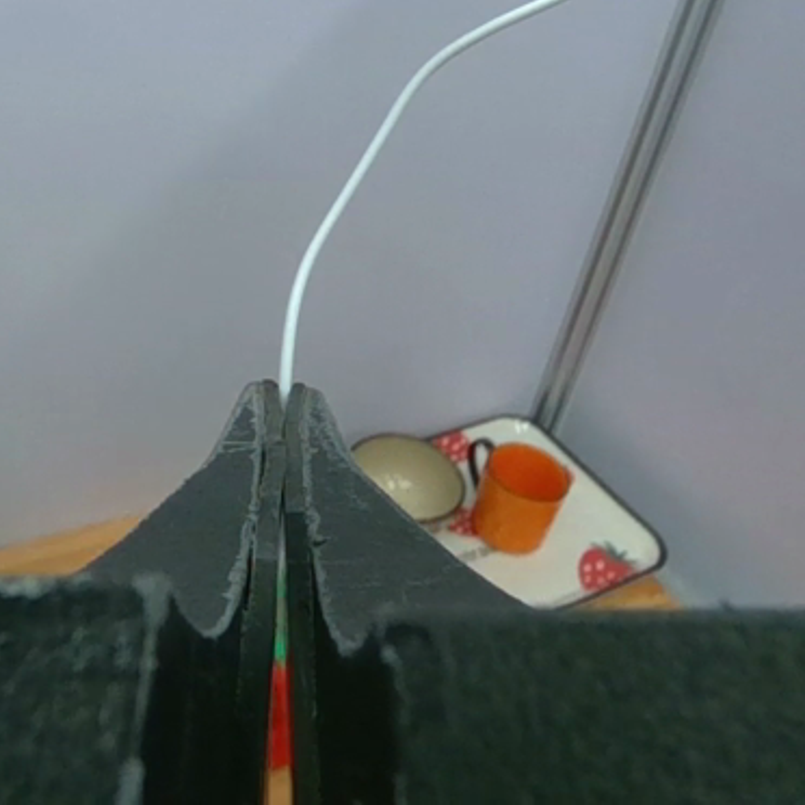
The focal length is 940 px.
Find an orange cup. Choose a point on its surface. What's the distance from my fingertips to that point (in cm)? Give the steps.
Where the fingertips would meet: at (284, 409), depth ≈ 14.9 cm
Orange cup: at (522, 479), depth ≈ 100.9 cm
Ahead = object depth - fingertip depth = 100.9 - 14.9 = 86.0 cm
Right of the fingertips ≈ 25.0 cm
Down from the fingertips ≈ 18.2 cm
Straight-line distance = √(ahead² + right² + down²) = √(86.0² + 25.0² + 18.2²) = 91.4 cm
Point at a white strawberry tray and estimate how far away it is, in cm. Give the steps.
Position in the image: (600, 550)
Edges: (432, 437), (613, 588)
Size in pixels = √((613 - 432)² + (588 - 437)²) = 236 px
Actual size ≈ 26.0 cm
Depth = focal length · actual size / size in pixels = 940 · 26.0 / 236 = 103.6 cm
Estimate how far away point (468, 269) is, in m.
1.002
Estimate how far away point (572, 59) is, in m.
0.905
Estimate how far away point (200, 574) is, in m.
0.077
